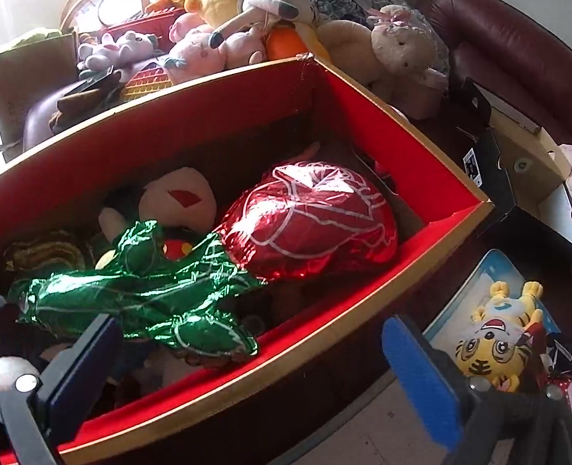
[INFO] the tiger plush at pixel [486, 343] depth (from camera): 12.3 in
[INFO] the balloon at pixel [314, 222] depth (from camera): 7.6 in
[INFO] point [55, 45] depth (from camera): 24.6 in
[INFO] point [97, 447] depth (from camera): 4.1 in
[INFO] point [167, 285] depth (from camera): 7.0 in
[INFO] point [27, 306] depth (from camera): 6.1 in
